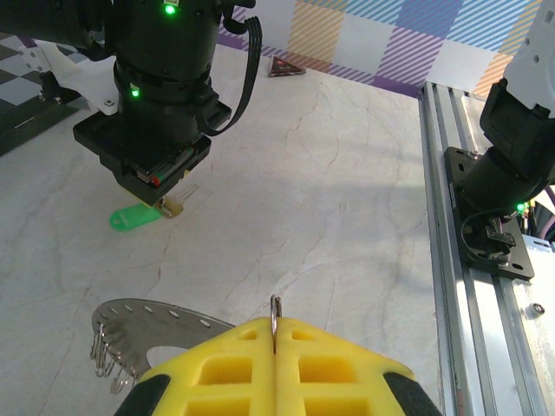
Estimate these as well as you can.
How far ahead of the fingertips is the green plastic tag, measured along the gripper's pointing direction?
20.3 cm

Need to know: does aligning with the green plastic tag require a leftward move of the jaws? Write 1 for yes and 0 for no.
1

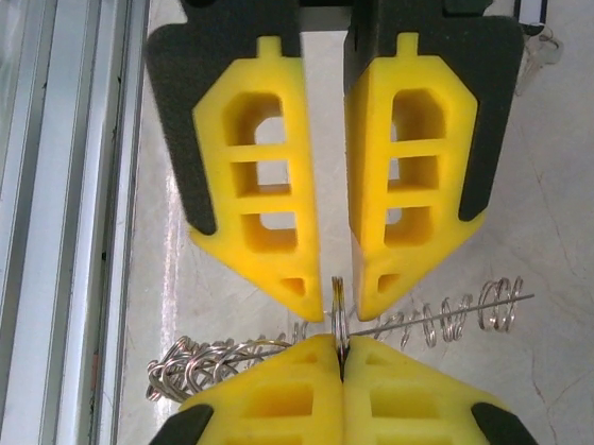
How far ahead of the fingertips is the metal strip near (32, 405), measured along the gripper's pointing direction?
8.6 cm

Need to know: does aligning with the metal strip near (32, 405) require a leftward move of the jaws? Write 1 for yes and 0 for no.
1

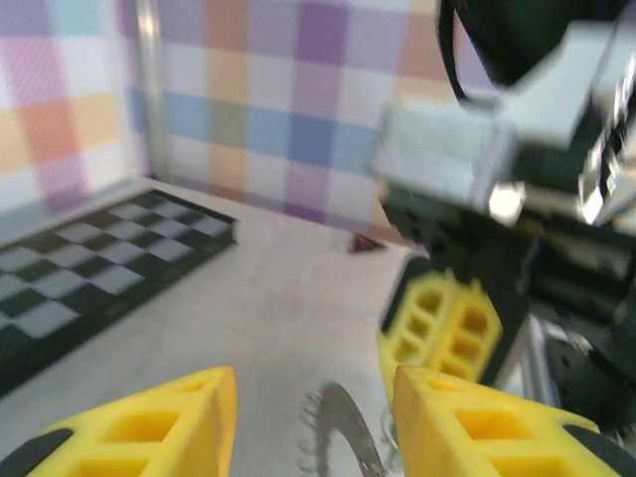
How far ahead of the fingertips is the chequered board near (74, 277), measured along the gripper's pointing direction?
30.4 cm

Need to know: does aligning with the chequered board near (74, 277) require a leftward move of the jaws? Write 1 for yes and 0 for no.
1

